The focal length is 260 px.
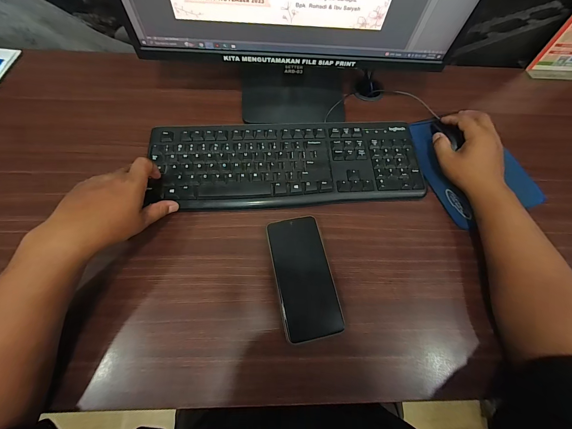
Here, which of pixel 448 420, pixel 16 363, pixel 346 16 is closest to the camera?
pixel 16 363

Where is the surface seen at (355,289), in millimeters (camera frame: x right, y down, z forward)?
(98, 105, 357)

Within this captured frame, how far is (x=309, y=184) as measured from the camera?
39.6 cm

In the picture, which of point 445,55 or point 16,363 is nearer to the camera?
point 16,363

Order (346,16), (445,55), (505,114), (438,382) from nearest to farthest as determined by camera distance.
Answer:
(438,382) → (346,16) → (445,55) → (505,114)

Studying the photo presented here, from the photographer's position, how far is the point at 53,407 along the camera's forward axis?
0.289m

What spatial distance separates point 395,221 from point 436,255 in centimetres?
7.4

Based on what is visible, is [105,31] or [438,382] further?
[105,31]

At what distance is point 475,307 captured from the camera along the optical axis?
35.7 centimetres

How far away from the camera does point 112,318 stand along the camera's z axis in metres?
0.329

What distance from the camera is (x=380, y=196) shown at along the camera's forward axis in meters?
0.404

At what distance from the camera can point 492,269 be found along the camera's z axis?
354 millimetres

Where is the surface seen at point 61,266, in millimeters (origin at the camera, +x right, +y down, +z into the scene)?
(-220, 51, 250)

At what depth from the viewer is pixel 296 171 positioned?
1.330 ft

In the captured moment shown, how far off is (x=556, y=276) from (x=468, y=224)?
12.1cm

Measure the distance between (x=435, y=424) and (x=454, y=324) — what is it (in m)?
0.908

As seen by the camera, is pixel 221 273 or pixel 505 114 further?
pixel 505 114

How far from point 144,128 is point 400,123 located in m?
0.455

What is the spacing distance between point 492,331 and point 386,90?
1.477ft

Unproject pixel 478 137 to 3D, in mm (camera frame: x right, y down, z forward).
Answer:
(286, -114, 380)

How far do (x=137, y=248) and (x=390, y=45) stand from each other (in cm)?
48.9

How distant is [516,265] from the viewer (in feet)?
1.077

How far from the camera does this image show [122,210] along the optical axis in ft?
0.971
